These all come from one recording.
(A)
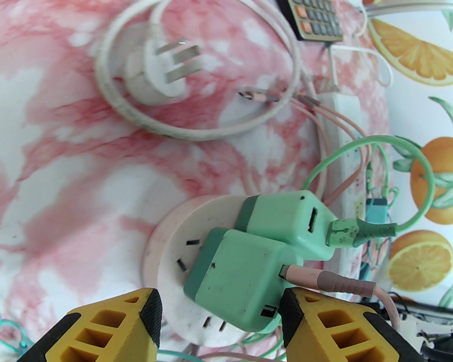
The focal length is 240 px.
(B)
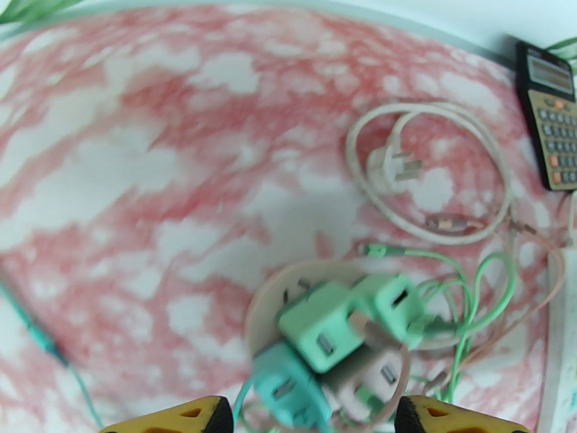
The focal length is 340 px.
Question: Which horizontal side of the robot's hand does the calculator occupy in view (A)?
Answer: Right

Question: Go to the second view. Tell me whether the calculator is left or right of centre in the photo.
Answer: Right

